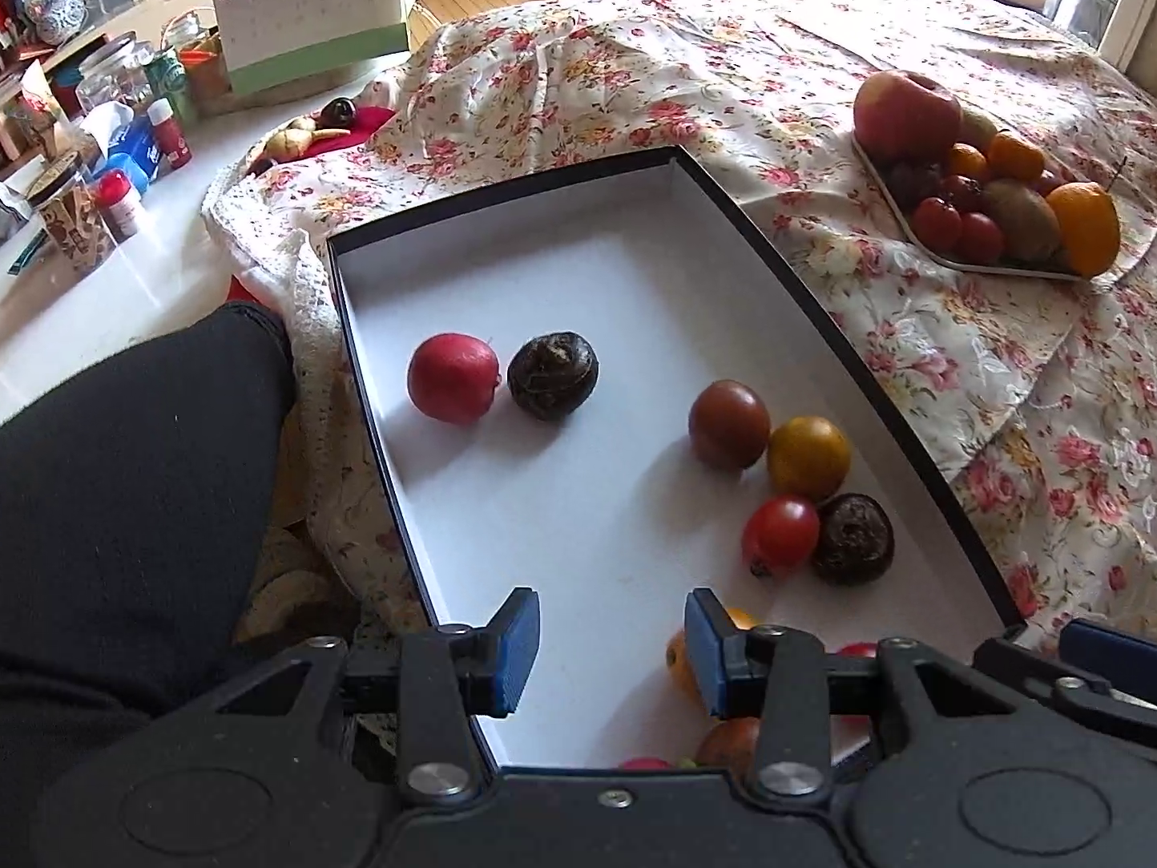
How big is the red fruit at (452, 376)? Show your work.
Actual size ≈ 3.9 cm
Opposite edges: (437, 419), (468, 335)
Size in pixels = √((468 - 437)² + (419 - 335)²) = 90 px
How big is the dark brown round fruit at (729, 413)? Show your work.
Actual size ≈ 3.9 cm
Opposite edges: (729, 380), (729, 470)
Size in pixels = 470 - 380 = 90 px
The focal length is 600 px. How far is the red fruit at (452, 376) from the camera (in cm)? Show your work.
Depth = focal length × actual size / size in pixels = 600 × 3.9 / 90 = 26.0 cm
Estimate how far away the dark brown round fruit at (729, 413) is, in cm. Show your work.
Depth = focal length × actual size / size in pixels = 600 × 3.9 / 90 = 26.0 cm
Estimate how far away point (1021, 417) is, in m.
0.255
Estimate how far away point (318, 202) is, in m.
0.404
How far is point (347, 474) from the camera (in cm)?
28.0
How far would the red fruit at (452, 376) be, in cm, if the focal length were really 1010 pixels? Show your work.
Depth = focal length × actual size / size in pixels = 1010 × 3.9 / 90 = 43.8 cm
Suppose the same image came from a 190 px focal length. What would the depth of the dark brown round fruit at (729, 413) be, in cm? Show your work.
Depth = focal length × actual size / size in pixels = 190 × 3.9 / 90 = 8.2 cm
